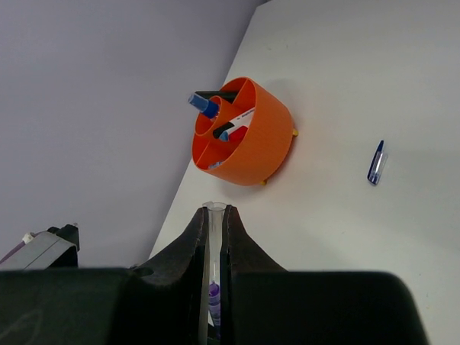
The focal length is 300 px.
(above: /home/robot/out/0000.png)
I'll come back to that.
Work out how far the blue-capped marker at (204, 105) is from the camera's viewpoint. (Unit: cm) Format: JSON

{"answer_cm": 40.0}

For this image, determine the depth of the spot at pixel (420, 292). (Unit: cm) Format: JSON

{"answer_cm": 25.2}

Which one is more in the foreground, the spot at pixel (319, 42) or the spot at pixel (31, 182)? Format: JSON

{"answer": "spot at pixel (319, 42)"}

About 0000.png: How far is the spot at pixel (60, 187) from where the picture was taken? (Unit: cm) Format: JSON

{"answer_cm": 59.1}

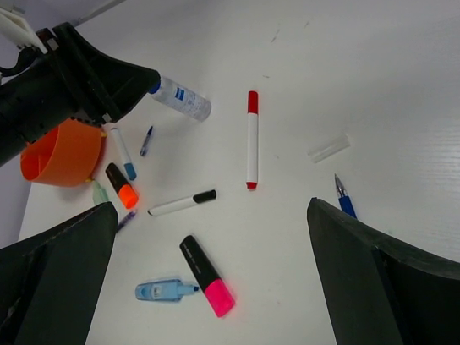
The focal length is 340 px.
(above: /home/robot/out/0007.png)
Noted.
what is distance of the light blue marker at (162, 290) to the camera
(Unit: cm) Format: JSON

{"answer_cm": 42.9}

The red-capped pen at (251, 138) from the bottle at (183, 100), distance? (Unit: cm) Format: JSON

{"answer_cm": 10.0}

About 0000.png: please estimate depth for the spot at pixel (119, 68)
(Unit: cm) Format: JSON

{"answer_cm": 60.4}

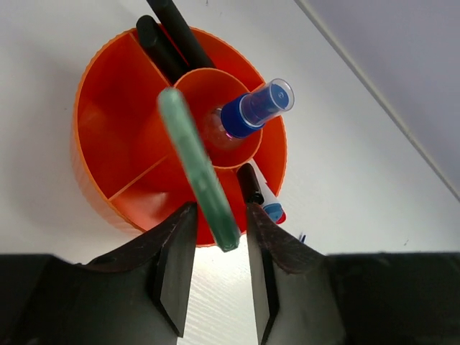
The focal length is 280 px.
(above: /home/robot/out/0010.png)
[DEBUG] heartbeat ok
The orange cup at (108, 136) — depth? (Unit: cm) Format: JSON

{"answer_cm": 23.5}

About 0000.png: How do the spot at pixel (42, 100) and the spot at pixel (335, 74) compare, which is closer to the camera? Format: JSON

{"answer": "spot at pixel (335, 74)"}

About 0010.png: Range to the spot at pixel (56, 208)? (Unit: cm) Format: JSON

{"answer_cm": 21.0}

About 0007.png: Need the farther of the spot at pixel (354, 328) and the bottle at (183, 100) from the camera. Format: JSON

{"answer": "bottle at (183, 100)"}

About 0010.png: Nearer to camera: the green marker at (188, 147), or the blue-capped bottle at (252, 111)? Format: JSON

{"answer": "green marker"}

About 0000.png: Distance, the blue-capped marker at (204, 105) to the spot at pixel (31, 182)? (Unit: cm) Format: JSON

{"answer_cm": 39.3}

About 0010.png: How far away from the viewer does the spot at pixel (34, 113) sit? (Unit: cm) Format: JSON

{"answer_cm": 21.3}

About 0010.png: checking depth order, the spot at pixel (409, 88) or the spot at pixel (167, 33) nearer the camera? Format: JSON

{"answer": "spot at pixel (167, 33)"}

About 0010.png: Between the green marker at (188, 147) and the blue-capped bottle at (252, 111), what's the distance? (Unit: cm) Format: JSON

{"answer_cm": 4.6}

